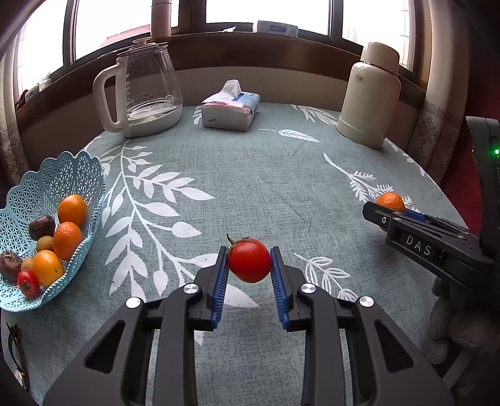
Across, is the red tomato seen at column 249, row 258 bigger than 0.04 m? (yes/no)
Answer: no
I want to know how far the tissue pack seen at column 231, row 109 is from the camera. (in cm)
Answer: It's about 31.6 cm away.
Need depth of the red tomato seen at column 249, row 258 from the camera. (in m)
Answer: Estimated at 0.105 m.
